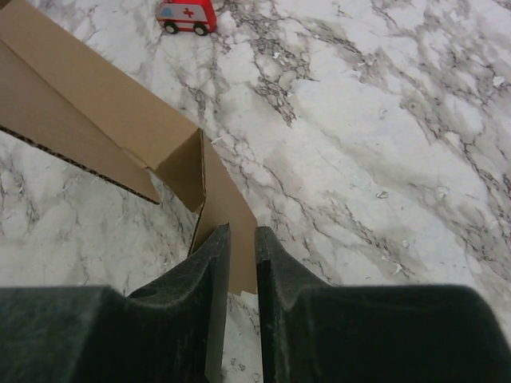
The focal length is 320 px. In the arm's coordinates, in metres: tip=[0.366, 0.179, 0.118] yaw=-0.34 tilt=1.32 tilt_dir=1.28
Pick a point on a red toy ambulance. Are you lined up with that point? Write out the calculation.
Red toy ambulance: at (178, 15)
Going straight down, the gripper lands at: (268, 272)
Error right in the image: about -0.091 m
Error up in the image: about 0.280 m
Image right, in the arm's axes = (cos(yaw), sin(yaw)) = (cos(-0.34), sin(-0.34)) = (0.943, -0.333)
Image up, in the arm's axes = (-sin(yaw), cos(yaw)) = (0.333, 0.943)
Move = error right * image right + error up * image up = -0.091 * (0.943, -0.333) + 0.280 * (0.333, 0.943) = (0.007, 0.294) m
New position = tip + move = (0.366, 0.179) + (0.007, 0.294) = (0.373, 0.473) m
Distance to move = sqrt(0.007^2 + 0.294^2) = 0.294 m
Lined up (within 0.02 m)? 0.294 >= 0.02, so no
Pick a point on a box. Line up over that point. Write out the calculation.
Box: at (68, 101)
Going straight down, the gripper lands at: (268, 272)
Error right in the image: about -0.085 m
Error up in the image: about 0.064 m
Image right, in the arm's axes = (cos(yaw), sin(yaw)) = (cos(-0.34), sin(-0.34)) = (0.943, -0.333)
Image up, in the arm's axes = (-sin(yaw), cos(yaw)) = (0.333, 0.943)
Move = error right * image right + error up * image up = -0.085 * (0.943, -0.333) + 0.064 * (0.333, 0.943) = (-0.059, 0.089) m
New position = tip + move = (0.366, 0.179) + (-0.059, 0.089) = (0.307, 0.268) m
Distance to move = sqrt((-0.059)^2 + 0.089^2) = 0.107 m
Already lined up (within 0.02 m)? 0.107 >= 0.02, so no
